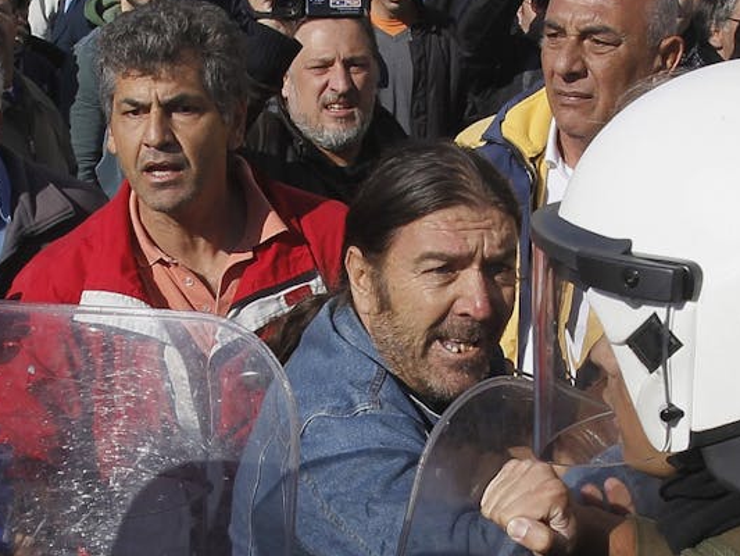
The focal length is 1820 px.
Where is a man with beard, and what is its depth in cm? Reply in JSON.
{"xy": [365, 480], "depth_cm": 147.8}
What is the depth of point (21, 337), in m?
1.530
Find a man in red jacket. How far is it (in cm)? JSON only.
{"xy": [164, 248], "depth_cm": 226.3}
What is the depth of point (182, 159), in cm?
223.3
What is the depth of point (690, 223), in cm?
116.8
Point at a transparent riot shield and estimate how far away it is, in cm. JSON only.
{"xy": [136, 474], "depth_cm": 146.5}
